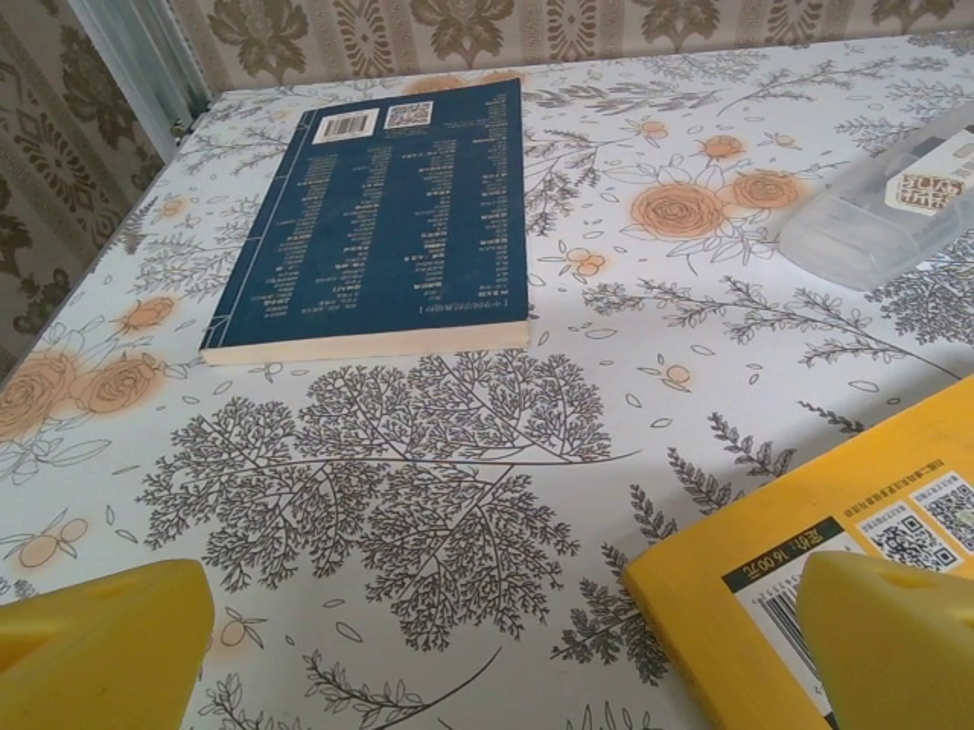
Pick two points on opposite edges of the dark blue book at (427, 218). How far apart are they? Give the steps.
Physical size ≈ 12.6 cm
Opposite edges: (252, 229), (524, 212)
Size in pixels = √((524 − 252)² + (229 − 212)²) = 273 px
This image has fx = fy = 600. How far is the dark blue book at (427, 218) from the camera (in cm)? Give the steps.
Depth = focal length × physical size ÷ size in pixels = 600 × 12.6 ÷ 273 = 27.7 cm
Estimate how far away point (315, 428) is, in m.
0.206
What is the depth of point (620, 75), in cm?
34.5
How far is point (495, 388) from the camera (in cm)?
20.9
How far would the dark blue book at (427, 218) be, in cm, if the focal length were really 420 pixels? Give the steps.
Depth = focal length × physical size ÷ size in pixels = 420 × 12.6 ÷ 273 = 19.4 cm
